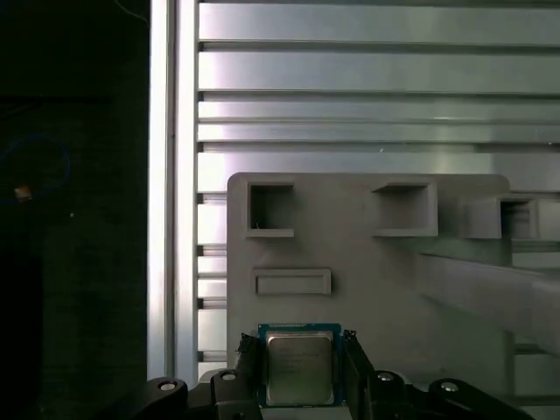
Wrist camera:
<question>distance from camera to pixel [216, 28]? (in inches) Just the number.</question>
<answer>10.7</answer>
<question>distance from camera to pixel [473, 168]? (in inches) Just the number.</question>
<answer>10.8</answer>
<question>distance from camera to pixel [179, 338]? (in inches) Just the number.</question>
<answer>10.3</answer>
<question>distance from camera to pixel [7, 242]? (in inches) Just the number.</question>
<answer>42.9</answer>
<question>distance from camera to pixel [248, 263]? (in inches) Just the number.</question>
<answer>10.2</answer>
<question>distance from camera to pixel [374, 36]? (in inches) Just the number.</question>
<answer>10.8</answer>
